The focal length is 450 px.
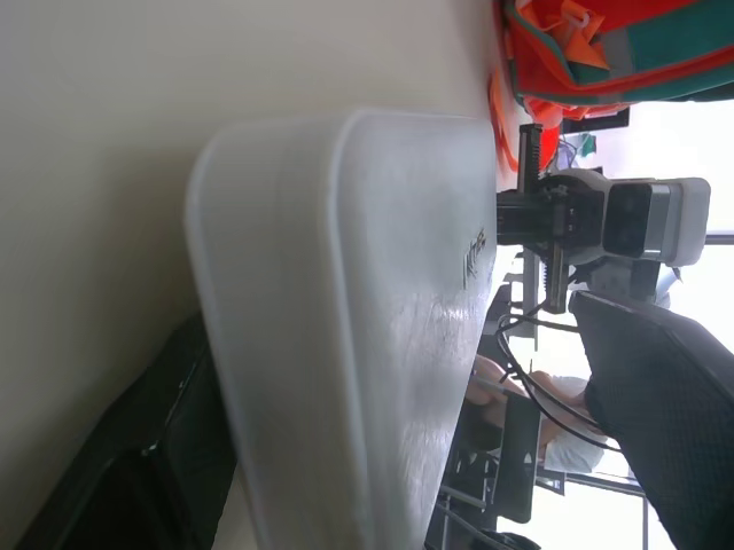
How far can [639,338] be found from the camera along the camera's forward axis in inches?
3.00

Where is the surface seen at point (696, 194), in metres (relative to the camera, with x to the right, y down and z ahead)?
(0.167, -0.042, 0.225)

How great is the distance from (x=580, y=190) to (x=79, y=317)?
271 millimetres

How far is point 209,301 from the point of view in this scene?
0.062 m

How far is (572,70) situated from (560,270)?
185 millimetres

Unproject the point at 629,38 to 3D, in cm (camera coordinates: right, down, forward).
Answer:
(19.3, -17.6, 32.8)

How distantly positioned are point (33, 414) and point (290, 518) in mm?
41

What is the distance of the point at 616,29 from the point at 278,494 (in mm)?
394

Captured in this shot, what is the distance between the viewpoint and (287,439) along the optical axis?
6.4cm

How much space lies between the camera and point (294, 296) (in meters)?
0.058

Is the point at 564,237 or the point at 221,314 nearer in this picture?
the point at 221,314

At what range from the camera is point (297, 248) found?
0.185ft

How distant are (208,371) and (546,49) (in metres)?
0.378

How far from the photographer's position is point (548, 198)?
27.5cm

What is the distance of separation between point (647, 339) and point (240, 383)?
0.215ft

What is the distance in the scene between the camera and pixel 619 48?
1.094ft

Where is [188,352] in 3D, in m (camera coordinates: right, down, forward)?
(-0.026, 0.011, 0.067)

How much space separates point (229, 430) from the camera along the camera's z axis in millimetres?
69

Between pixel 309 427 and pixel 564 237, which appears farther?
pixel 564 237

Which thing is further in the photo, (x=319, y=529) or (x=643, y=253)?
(x=643, y=253)

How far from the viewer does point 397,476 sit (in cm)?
6.6
